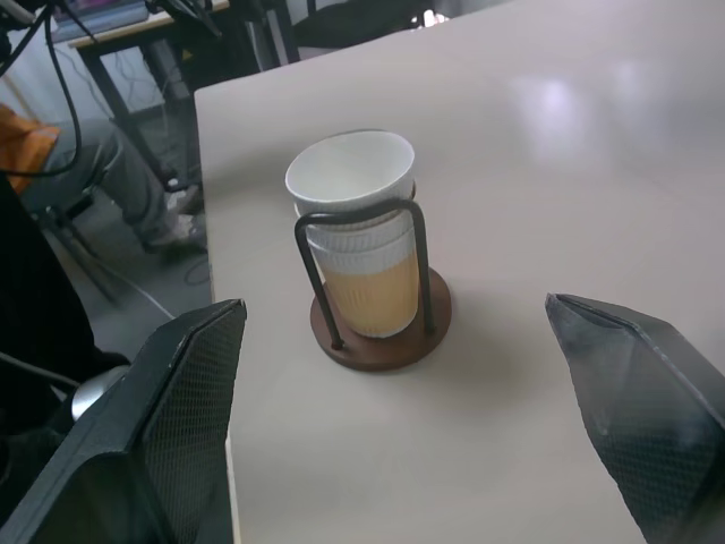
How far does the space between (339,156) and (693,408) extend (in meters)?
0.216

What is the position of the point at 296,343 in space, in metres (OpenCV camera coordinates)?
(-0.043, 0.051, 0.319)

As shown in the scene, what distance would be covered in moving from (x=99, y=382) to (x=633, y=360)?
1.472 ft

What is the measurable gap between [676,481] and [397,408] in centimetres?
21.5

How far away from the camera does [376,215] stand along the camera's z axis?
0.222 m

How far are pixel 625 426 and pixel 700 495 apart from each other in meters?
0.014

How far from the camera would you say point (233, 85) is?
740 millimetres

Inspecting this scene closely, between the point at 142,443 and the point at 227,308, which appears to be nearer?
the point at 142,443

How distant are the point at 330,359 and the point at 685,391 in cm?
25.5

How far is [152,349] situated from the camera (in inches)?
2.83

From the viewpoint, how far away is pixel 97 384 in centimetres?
40.7

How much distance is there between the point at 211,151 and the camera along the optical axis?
0.571m

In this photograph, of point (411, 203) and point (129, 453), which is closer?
point (129, 453)

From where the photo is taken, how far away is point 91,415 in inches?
2.43

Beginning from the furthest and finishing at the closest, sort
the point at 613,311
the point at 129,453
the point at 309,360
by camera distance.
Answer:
the point at 309,360
the point at 613,311
the point at 129,453

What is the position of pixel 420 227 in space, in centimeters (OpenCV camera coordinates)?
(3.5, -2.4, 24.2)

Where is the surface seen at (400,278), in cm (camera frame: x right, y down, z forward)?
(2.6, 0.3, 26.3)

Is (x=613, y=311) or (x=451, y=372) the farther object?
(x=451, y=372)

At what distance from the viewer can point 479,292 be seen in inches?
12.64

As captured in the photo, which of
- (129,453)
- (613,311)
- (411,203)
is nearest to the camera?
(129,453)

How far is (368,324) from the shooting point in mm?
288

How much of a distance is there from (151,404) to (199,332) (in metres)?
0.016

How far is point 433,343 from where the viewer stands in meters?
0.294
